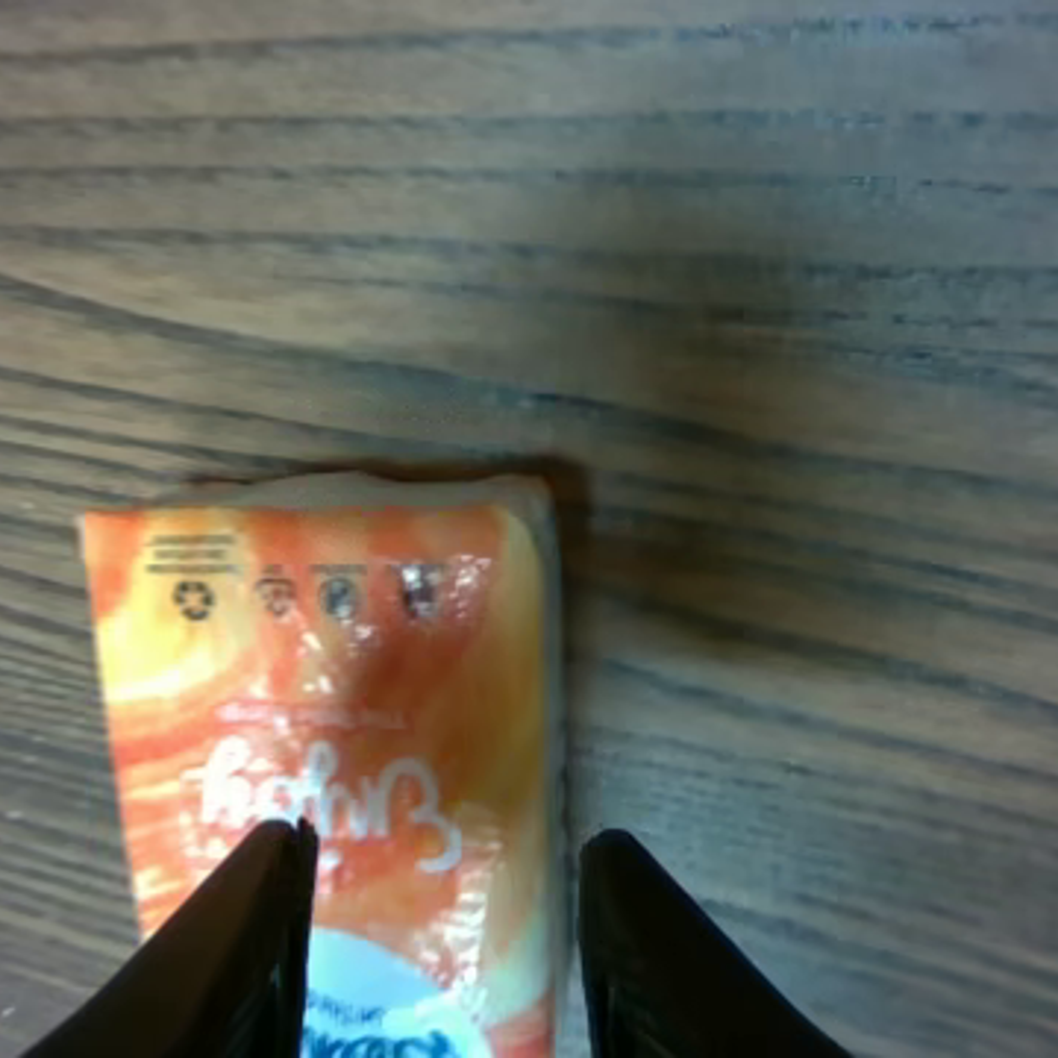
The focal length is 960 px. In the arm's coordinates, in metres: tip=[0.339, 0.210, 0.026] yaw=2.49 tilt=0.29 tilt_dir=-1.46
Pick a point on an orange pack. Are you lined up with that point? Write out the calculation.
Orange pack: at (327, 606)
Going straight down, the gripper lands at: (473, 816)
Error right in the picture ≈ -0.017 m
Error up in the picture ≈ 0.024 m
Picture right, in the arm's axes = (cos(yaw), sin(yaw)) = (cos(2.49), sin(2.49)) = (-0.795, 0.606)
Picture up, in the arm's axes = (-sin(yaw), cos(yaw)) = (-0.606, -0.795)
Move = error right * picture right + error up * picture up = -0.017 * (-0.795, 0.606) + 0.024 * (-0.606, -0.795) = (-0.001, -0.029) m
Target = tip + move = (0.339, 0.210) + (-0.001, -0.029) = (0.338, 0.181) m
Length of the move = sqrt((-0.001)^2 + (-0.029)^2) = 0.029 m
Lined up (within 0.02 m)? 0.029 >= 0.02, so no
